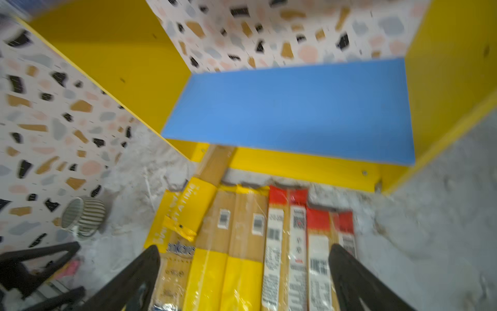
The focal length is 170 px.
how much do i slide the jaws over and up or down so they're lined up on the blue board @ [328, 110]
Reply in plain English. To line the gripper up with the blue board @ [328, 110], it should move 156 mm to the right and 10 mm up.
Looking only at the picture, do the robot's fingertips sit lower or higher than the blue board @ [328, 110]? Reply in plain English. In the picture, the robot's fingertips appear lower than the blue board @ [328, 110].
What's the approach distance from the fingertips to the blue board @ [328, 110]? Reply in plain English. To be level with the blue board @ [328, 110], the gripper must still advance 251 mm.
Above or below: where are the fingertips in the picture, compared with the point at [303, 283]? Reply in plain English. In the picture, the fingertips are above the point at [303, 283].
